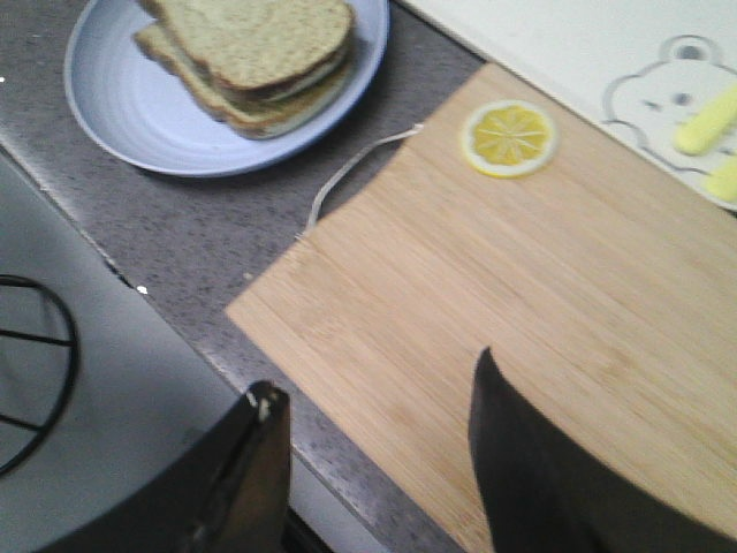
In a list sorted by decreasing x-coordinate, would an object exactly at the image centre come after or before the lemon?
After.

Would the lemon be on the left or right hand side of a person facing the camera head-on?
Left.

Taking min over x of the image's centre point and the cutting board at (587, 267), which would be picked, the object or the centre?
The centre.

